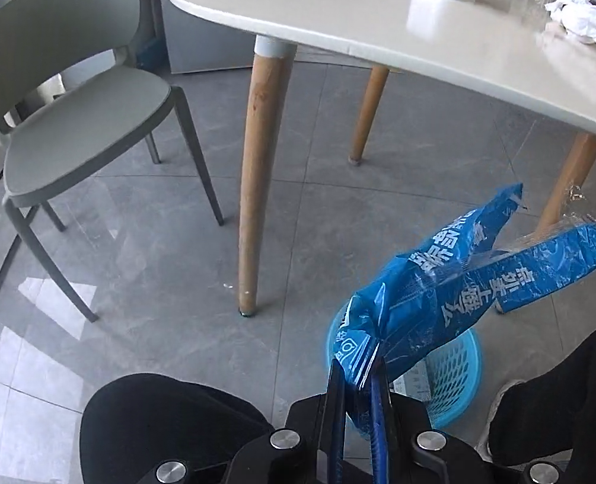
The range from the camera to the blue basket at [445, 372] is 0.59 metres.
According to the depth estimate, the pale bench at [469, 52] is 0.19 metres from the camera.
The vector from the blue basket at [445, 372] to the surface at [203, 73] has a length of 1.53 metres.
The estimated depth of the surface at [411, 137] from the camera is 1.19 metres.
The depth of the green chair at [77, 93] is 0.70 metres.
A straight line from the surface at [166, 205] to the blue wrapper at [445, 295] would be 1.00 metres long.
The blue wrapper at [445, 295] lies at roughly 0.14 metres from the camera.
